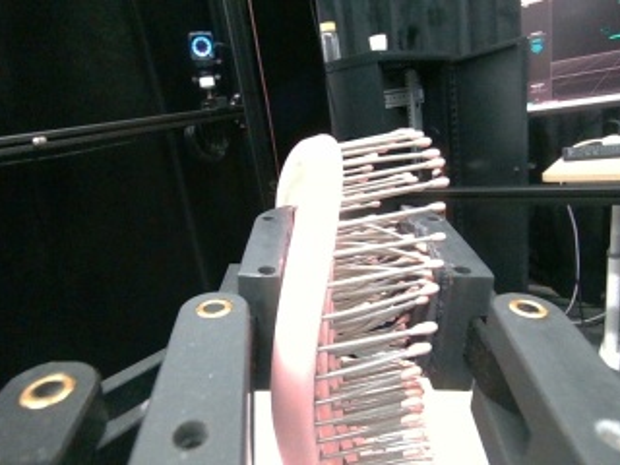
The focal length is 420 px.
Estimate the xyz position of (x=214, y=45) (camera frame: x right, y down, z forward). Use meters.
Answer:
(-0.301, -0.589, 1.321)

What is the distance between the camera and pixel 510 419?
0.07 m

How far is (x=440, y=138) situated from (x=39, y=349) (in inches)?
67.39

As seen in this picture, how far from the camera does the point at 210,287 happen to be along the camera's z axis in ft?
4.83

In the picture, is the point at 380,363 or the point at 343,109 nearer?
the point at 380,363

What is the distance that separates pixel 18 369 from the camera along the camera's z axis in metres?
1.04

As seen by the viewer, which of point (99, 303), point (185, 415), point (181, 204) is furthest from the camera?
point (181, 204)

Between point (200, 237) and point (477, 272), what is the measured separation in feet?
4.60

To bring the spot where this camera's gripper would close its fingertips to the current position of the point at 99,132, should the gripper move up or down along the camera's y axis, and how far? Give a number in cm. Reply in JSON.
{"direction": "up", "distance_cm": 25.9}

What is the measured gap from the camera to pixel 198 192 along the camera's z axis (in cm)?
140.6

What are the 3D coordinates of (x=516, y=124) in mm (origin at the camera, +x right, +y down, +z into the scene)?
(699, -365, 1415)

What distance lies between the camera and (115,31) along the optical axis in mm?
1148

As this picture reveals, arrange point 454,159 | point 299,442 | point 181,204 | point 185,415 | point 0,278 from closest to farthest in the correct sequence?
point 185,415 < point 299,442 < point 0,278 < point 181,204 < point 454,159

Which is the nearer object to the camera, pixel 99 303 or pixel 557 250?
pixel 99 303

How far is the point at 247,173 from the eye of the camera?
1536 millimetres

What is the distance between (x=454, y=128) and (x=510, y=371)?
1.95 meters

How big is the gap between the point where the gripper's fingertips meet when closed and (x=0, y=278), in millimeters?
1158

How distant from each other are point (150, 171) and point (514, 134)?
3.943ft

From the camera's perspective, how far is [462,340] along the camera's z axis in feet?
0.27

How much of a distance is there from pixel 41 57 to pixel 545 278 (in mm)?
1913

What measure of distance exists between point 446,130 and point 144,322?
57.62 inches

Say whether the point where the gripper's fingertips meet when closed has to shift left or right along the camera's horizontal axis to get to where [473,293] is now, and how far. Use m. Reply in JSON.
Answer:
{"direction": "right", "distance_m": 0.022}

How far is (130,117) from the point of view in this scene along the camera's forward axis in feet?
3.92

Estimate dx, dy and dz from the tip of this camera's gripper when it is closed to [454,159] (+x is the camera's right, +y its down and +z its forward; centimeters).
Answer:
(64.3, -33.5, 178.2)

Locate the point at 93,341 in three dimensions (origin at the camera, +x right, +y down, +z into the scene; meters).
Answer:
(-0.601, 0.304, 1.171)

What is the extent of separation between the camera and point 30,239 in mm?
1035
